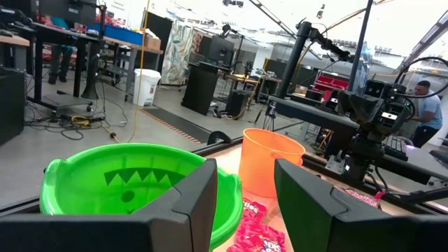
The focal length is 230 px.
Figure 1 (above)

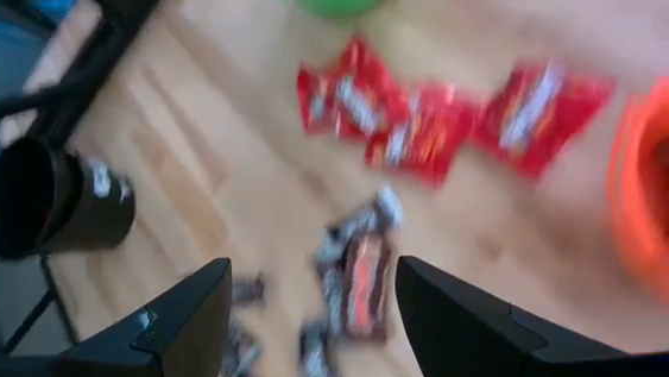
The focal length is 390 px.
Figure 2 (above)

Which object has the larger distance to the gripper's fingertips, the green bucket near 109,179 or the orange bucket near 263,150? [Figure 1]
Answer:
orange bucket
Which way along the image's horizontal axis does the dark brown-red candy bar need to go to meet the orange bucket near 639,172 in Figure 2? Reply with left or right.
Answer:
right
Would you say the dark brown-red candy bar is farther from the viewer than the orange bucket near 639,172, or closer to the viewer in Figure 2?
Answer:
farther
